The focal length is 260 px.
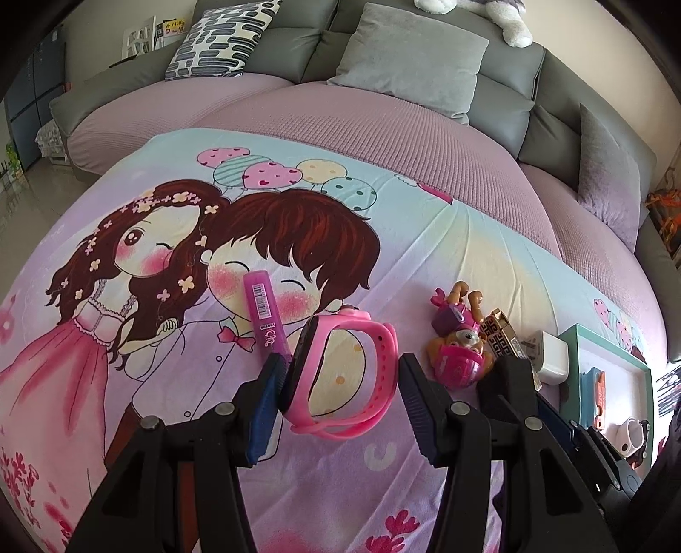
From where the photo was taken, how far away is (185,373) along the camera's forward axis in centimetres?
14.3

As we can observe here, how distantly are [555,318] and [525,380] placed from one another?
0.494 ft

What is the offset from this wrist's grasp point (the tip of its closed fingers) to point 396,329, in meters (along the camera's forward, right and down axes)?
(0.054, 0.042, -0.008)

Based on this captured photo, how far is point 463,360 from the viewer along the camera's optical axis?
0.146 meters

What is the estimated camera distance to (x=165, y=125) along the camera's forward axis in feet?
1.288

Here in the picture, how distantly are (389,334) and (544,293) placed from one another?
244 mm

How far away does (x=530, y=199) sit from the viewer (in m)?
0.401

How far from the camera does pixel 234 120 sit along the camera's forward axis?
37.0 cm

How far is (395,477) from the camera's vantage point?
13.0cm

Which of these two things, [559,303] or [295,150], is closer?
[559,303]

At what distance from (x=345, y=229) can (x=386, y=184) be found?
10.3 centimetres

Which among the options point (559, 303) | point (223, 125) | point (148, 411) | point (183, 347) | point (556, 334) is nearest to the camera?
point (148, 411)

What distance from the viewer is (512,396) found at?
0.413ft

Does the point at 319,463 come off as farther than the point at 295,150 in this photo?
No

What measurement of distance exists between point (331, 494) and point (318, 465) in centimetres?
2.1

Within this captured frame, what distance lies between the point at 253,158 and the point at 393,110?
391 mm

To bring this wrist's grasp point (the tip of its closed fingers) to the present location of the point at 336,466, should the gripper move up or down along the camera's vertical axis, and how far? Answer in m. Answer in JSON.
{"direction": "down", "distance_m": 0.068}

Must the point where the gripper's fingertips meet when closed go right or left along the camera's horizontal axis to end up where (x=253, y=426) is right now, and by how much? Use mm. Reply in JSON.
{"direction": "left", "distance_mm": 25}

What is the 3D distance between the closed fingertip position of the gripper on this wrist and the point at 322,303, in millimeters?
63

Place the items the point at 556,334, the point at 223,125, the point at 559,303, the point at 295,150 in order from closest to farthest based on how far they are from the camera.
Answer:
the point at 556,334 < the point at 559,303 < the point at 295,150 < the point at 223,125

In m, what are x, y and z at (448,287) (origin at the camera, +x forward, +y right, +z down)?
(0.212, 0.094, -0.004)

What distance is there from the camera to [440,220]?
26.2cm

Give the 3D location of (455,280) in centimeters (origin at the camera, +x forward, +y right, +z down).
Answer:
(21.8, 10.4, -1.1)

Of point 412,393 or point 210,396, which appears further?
point 210,396

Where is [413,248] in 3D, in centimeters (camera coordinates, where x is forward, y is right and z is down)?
(22.9, 6.7, -4.1)

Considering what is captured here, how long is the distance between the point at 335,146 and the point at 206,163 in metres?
0.187

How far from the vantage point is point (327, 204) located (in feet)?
0.785
